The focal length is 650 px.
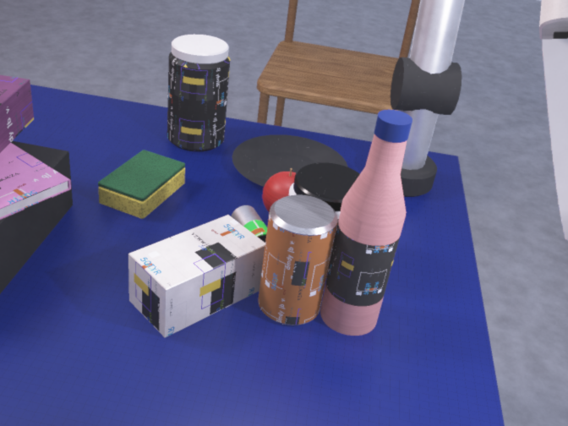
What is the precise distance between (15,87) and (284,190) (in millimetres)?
333

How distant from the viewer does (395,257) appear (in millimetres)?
787

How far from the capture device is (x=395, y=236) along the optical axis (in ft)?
1.993

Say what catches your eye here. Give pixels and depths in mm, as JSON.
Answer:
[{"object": "plate", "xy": [280, 155], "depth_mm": 956}, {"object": "can", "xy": [296, 259], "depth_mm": 614}, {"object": "bottle", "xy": [368, 232], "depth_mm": 595}]

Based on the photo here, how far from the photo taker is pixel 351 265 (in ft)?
2.035

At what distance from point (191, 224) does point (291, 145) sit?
24.8cm

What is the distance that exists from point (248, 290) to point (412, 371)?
0.610 feet

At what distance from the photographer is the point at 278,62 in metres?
1.995

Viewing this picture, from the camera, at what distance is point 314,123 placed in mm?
2726

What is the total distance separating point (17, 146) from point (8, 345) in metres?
0.257

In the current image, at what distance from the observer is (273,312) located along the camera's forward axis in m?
0.658

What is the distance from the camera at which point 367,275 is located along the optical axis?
622 mm

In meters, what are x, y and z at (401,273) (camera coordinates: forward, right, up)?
(0.762, 0.137, -0.070)

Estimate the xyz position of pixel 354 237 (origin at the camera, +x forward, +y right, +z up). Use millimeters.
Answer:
(604, 65, -23)

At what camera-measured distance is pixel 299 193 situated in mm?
695
